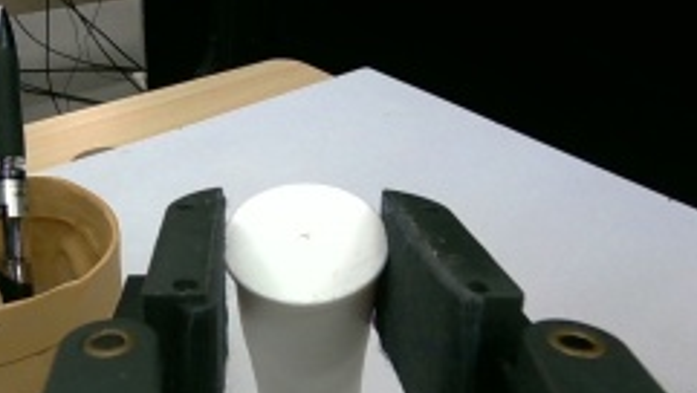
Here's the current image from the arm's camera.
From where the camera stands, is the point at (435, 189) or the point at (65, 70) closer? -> The point at (435, 189)
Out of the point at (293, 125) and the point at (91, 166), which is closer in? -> The point at (91, 166)
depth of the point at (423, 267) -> 87 millimetres
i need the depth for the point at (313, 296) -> 94 millimetres
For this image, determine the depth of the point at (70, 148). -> 414 millimetres
